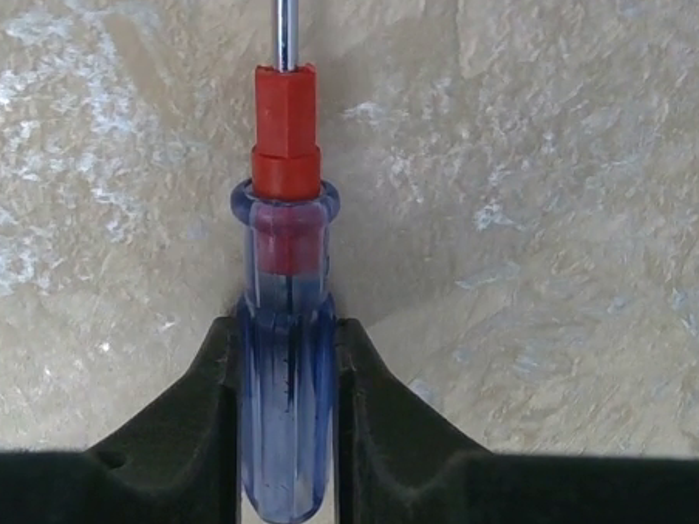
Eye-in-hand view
Operator: How far does the camera sit from the screwdriver at (286,252)?
Options: 0.265 m | 0.561 m | 0.125 m | 0.059 m
Robot: 0.125 m
Operator: Depth to the spot at pixel (546,209), please.
Options: 0.323 m | 0.219 m | 0.148 m | 0.100 m
Robot: 0.148 m
Operator: How far is the spot at pixel (242,149) from where the picture was taken?
Options: 0.071 m | 0.132 m
Robot: 0.132 m
Operator: how far between the screwdriver at (286,252) and the spot at pixel (560,102)
Options: 0.063 m | 0.105 m
Robot: 0.063 m
